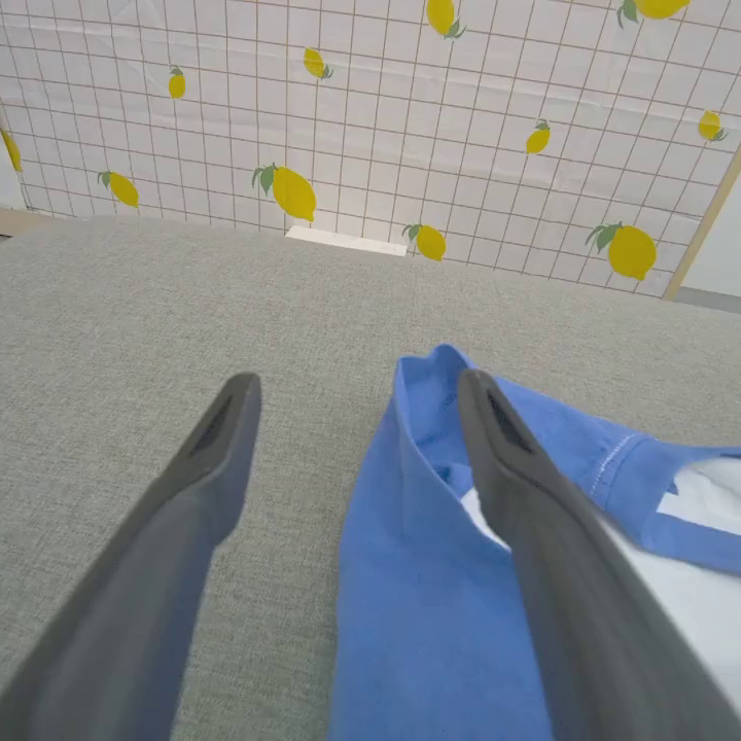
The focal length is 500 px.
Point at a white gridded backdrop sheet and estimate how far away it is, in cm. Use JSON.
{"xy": [403, 132], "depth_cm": 78.8}
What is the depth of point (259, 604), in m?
0.164
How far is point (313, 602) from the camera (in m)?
0.166
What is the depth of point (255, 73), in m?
0.778
